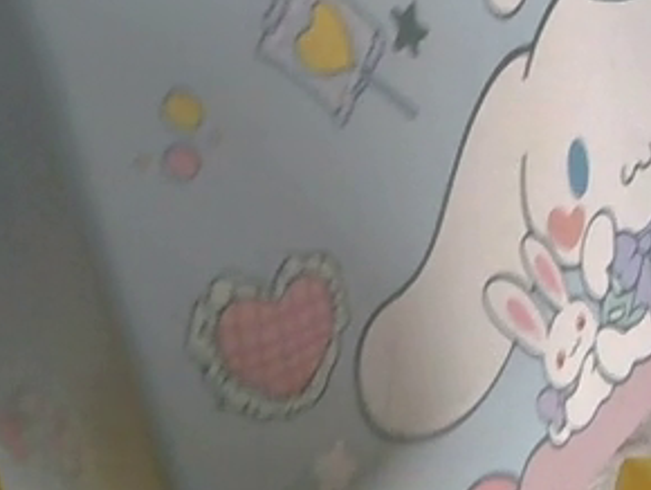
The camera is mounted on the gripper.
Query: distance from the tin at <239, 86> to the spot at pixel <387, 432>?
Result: roughly 42 mm
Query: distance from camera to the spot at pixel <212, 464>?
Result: roughly 79 mm
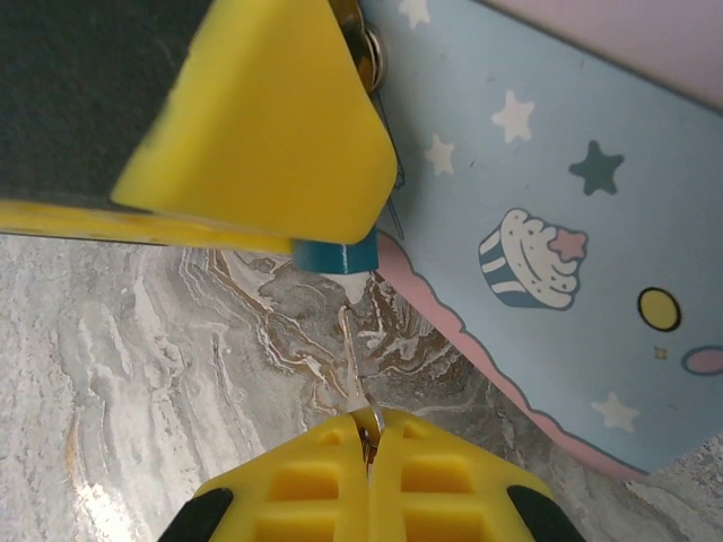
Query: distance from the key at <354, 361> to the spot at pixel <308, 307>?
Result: roughly 28 mm
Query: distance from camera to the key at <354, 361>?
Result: roughly 149 mm
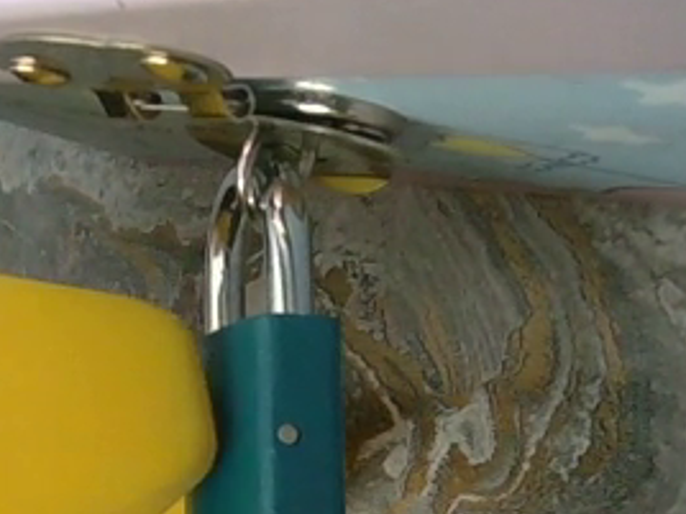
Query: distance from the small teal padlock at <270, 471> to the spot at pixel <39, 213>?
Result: roughly 121 mm
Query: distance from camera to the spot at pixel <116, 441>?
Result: roughly 75 mm
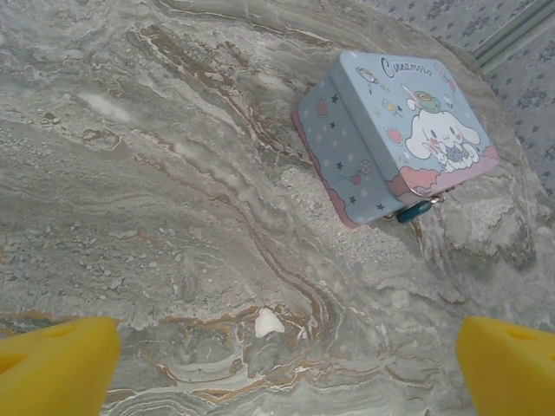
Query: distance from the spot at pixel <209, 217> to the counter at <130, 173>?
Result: roughly 57 mm
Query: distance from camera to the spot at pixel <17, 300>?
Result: roughly 162 mm
